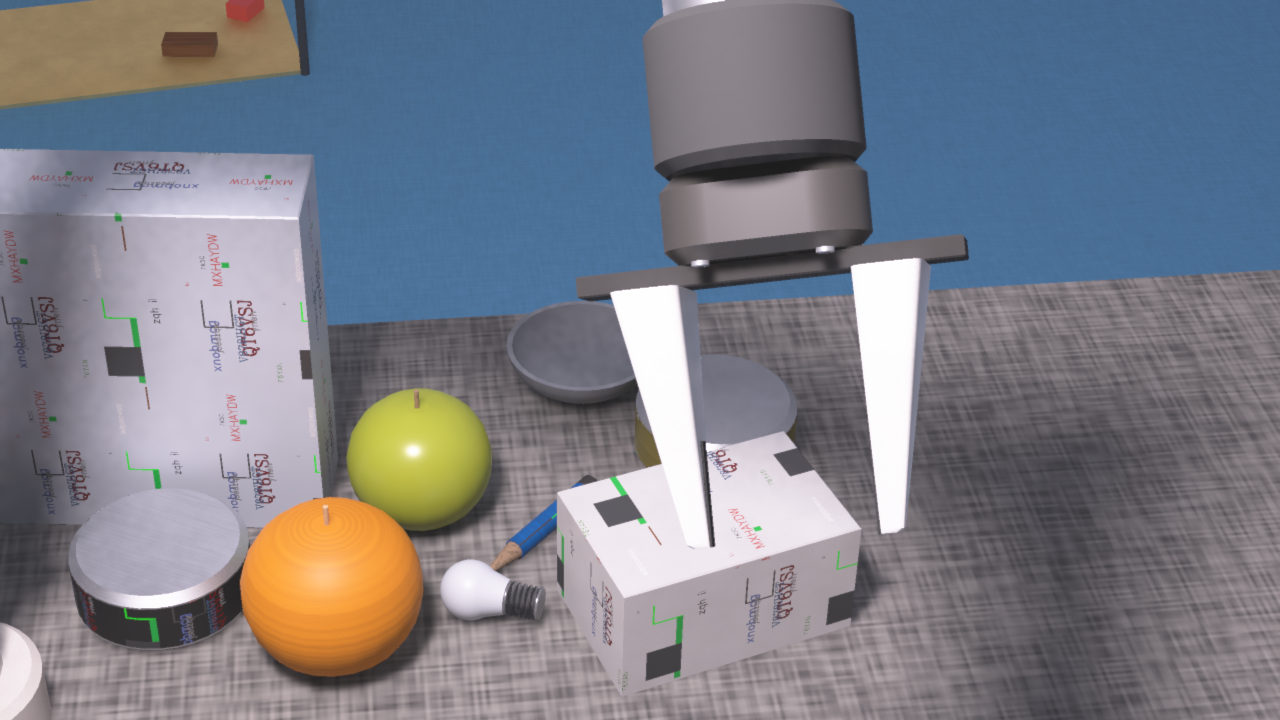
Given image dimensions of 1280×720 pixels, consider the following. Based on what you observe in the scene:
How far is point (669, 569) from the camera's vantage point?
95.0 cm

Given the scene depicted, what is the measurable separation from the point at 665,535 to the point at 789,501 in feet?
0.211

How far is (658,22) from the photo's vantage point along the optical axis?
563mm

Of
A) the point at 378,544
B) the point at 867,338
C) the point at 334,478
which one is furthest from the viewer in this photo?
the point at 334,478

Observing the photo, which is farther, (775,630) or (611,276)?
(775,630)

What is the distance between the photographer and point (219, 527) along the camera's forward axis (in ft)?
3.309

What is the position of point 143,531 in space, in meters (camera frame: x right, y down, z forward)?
(-0.238, 0.082, 1.005)

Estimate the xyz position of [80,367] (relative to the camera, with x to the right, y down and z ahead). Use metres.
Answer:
(-0.267, 0.004, 1.000)

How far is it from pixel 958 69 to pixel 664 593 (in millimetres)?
2013

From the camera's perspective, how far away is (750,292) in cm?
241.2

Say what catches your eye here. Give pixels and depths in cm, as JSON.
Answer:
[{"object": "bulb", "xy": [488, 593], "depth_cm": 99.5}, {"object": "bowl", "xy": [572, 352], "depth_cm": 118.0}]

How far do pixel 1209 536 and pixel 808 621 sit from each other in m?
0.227

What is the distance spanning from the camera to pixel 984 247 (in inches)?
98.37

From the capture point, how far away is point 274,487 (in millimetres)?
1045

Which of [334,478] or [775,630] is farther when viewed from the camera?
[334,478]

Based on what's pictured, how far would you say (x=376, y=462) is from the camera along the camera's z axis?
40.32 inches

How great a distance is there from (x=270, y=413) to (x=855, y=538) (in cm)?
28.9

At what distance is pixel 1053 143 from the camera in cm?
269.7
